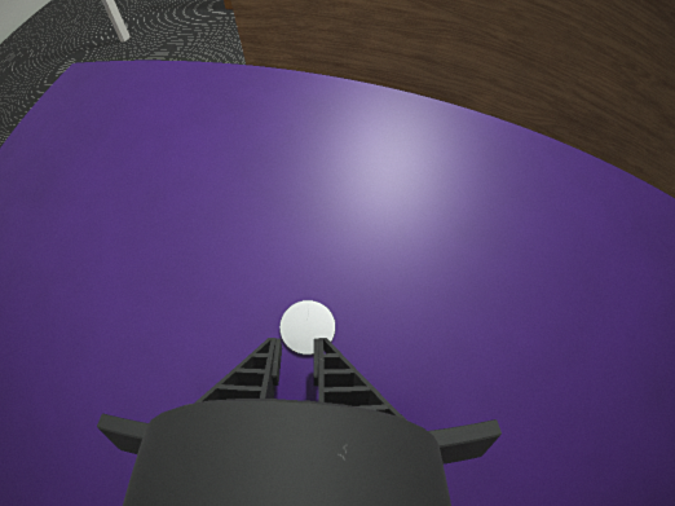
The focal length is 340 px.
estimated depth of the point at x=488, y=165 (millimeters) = 177
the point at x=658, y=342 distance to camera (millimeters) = 131
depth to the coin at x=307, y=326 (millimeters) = 139
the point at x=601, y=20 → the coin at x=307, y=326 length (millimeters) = 577
